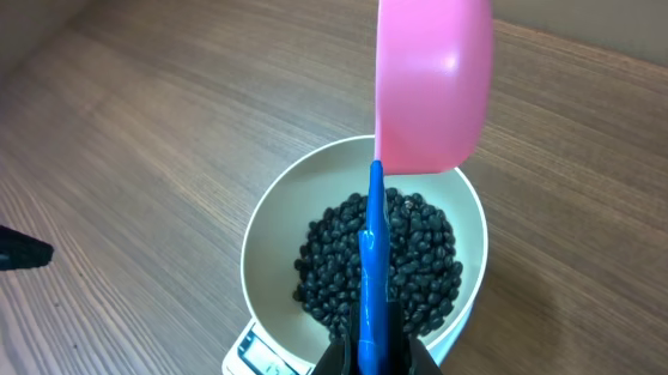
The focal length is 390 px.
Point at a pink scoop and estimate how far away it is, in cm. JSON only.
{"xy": [435, 31], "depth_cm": 10.4}
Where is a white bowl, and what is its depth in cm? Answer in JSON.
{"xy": [328, 174], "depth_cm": 31.3}
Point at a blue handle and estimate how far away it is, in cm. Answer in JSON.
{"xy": [374, 237], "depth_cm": 9.6}
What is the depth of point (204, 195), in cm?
44.0
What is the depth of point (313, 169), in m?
0.304
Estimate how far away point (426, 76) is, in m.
0.106
